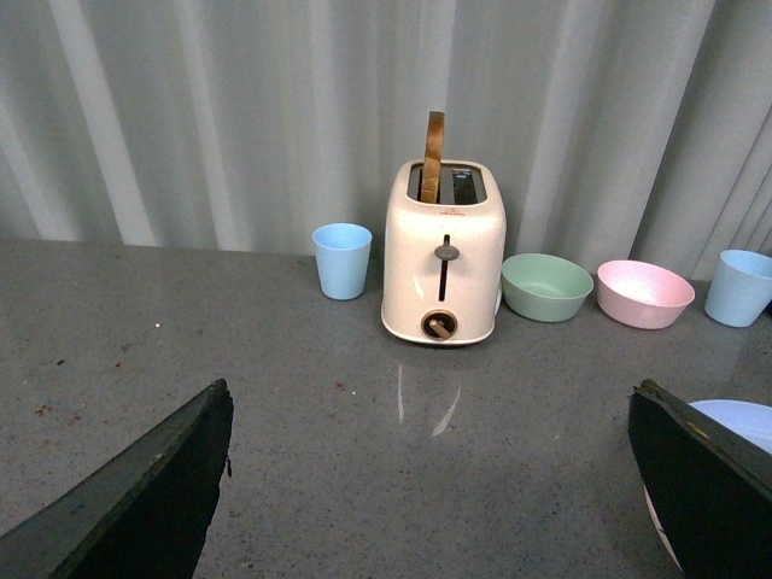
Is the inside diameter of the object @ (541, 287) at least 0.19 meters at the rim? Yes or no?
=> no
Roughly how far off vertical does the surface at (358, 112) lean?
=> 3°
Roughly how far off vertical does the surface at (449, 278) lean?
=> 2°
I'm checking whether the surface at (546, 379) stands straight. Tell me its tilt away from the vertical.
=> 90°
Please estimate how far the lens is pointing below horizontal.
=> 30°
